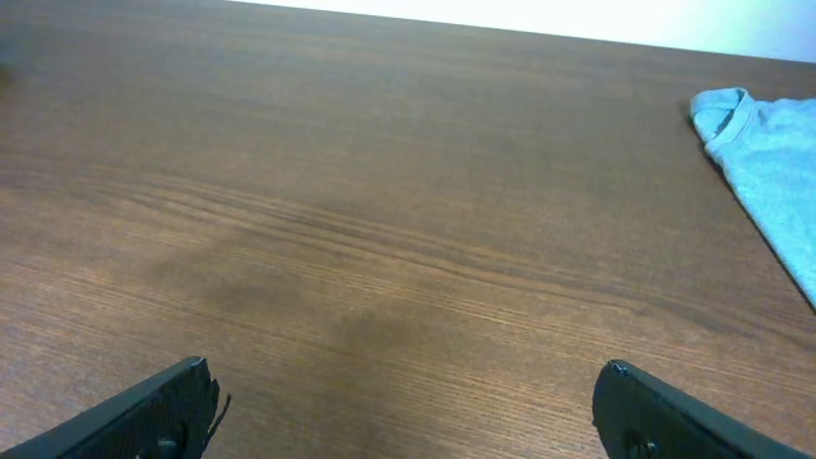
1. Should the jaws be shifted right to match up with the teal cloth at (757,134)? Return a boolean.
true
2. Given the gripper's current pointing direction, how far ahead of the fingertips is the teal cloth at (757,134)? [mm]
303 mm or so.
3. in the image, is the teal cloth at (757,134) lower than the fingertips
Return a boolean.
False.
